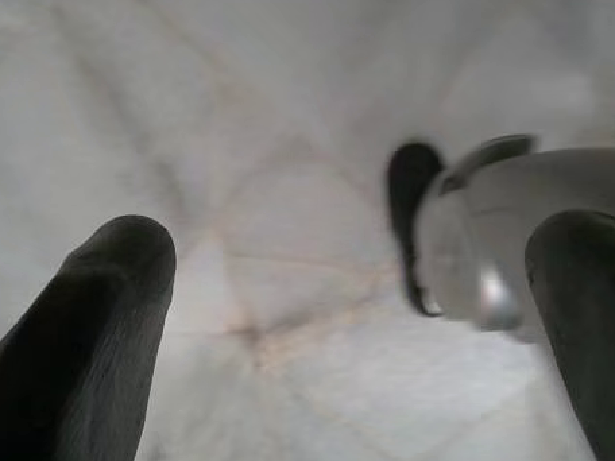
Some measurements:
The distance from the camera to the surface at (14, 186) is 60 cm.
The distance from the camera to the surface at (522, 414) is 61 cm.
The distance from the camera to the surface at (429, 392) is 62 cm.
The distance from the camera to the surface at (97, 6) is 55 cm.
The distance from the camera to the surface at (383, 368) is 61 cm.
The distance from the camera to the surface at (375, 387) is 62 cm.
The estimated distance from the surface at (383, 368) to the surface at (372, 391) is 3 cm.
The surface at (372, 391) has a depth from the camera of 62 cm.
